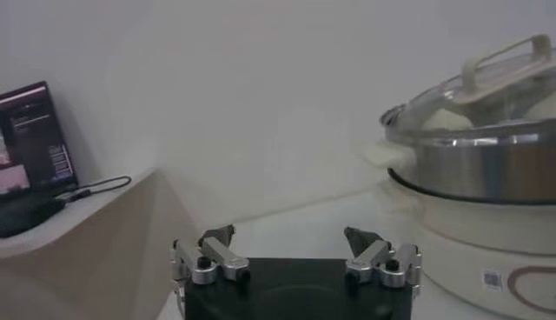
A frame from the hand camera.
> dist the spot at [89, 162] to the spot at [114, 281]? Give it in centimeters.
34.2 centimeters.
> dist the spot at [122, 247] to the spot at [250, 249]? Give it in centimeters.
40.1 centimeters.
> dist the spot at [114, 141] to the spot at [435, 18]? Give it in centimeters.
75.6 centimeters.
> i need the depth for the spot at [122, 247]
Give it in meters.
0.757 meters.
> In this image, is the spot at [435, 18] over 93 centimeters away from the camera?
No.
